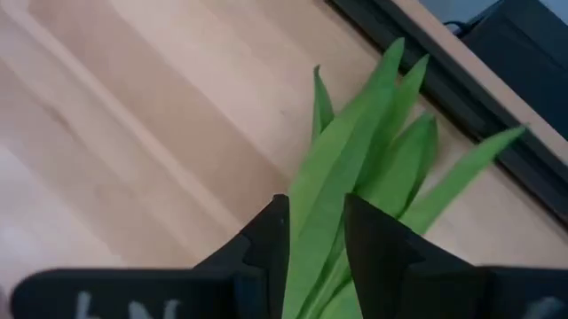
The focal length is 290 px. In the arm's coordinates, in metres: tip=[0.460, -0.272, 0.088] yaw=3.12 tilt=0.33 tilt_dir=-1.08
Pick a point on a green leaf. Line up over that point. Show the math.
Green leaf: at (419, 217)
Going straight down, the gripper lands at: (317, 184)
Offset right in the picture ≈ 0.058 m
Offset up in the picture ≈ -0.019 m
Picture right, in the arm's axes = (cos(yaw), sin(yaw)) = (cos(3.12), sin(3.12)) = (-1.000, 0.022)
Picture up, in the arm's axes = (-sin(yaw), cos(yaw)) = (-0.022, -1.000)
Move = offset right · picture right + offset up · picture up = 0.058 · (-1.000, 0.022) + (-0.019) · (-0.022, -1.000) = (-0.058, 0.020) m
New position = tip + move = (0.460, -0.272) + (-0.058, 0.020) = (0.402, -0.252) m
Distance to move = √((-0.058)² + 0.020²) = 0.061 m
Lined up before moving (within 0.02 m)? 0.061 ≥ 0.02, so no
